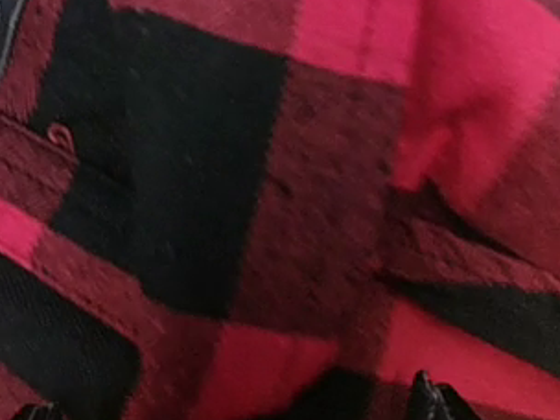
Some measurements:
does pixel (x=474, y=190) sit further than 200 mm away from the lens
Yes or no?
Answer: no
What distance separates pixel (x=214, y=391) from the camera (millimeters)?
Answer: 93 mm
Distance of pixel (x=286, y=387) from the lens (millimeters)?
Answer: 97 mm
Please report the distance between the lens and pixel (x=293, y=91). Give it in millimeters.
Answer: 89 mm
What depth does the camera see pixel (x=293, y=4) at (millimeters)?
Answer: 89 mm
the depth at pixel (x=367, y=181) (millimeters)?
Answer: 91 mm
